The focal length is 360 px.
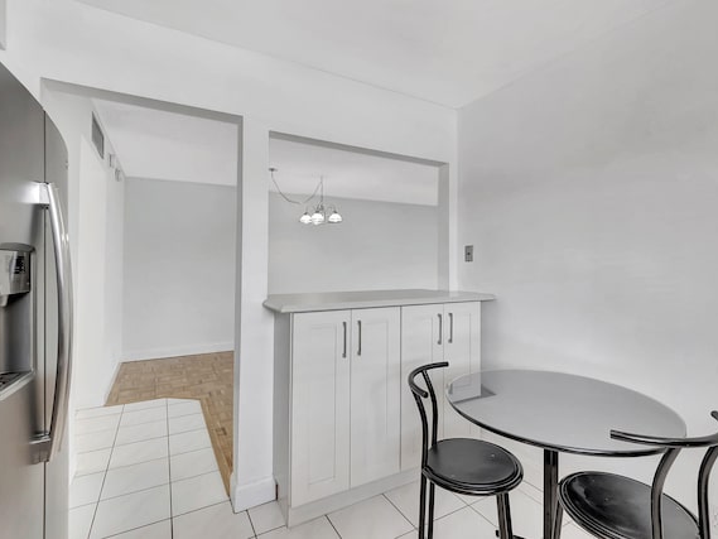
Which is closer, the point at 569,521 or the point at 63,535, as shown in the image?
the point at 63,535

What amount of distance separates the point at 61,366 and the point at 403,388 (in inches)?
61.9

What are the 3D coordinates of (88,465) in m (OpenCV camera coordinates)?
(-1.75, 1.27, 2.42)

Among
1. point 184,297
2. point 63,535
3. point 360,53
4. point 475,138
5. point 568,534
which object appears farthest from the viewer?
point 184,297

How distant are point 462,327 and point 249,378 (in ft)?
4.36

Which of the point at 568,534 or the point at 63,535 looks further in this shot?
the point at 568,534

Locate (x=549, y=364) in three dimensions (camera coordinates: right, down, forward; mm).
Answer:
(1144, 566, 2120)

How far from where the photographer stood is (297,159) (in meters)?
4.19

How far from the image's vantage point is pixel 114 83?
176 cm

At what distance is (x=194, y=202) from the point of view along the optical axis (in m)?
5.37

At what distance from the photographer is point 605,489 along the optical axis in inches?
48.3

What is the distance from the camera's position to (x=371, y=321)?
2008 millimetres

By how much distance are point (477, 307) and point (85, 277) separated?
295 cm

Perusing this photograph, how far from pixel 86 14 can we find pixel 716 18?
9.10ft

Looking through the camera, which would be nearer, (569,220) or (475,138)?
(569,220)

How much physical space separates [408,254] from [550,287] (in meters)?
5.08

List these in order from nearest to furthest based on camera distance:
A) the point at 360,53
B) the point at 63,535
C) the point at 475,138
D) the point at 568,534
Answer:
the point at 63,535
the point at 568,534
the point at 360,53
the point at 475,138

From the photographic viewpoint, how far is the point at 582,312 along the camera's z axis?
6.43 ft

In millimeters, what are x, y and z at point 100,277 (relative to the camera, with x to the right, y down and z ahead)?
(-2389, 70, 3445)

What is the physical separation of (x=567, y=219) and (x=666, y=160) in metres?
0.52

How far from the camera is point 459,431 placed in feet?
7.51

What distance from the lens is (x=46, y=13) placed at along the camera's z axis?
166cm

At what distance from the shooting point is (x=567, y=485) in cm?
126
